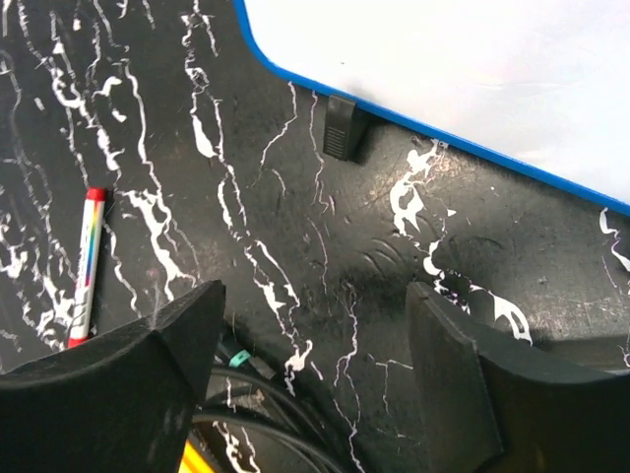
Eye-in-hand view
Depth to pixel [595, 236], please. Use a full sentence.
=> In camera coordinates, pixel [595, 236] has a depth of 7.3 inches.
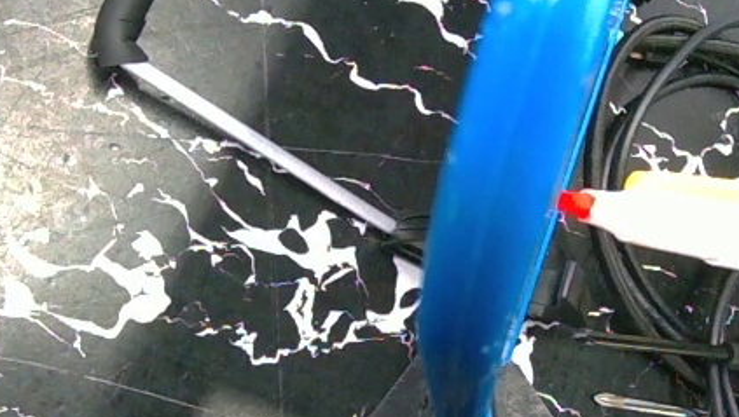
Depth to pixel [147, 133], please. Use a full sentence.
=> In camera coordinates, pixel [147, 133] has a depth of 8.7 inches.
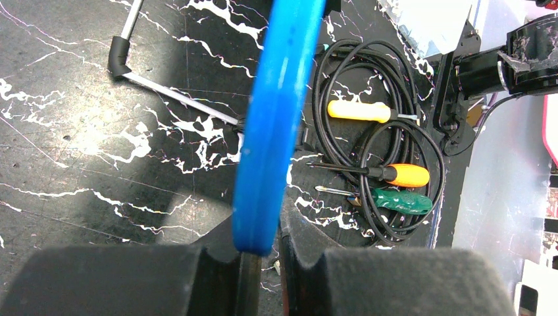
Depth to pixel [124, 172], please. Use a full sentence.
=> In camera coordinates, pixel [124, 172] has a depth of 7.7 inches.
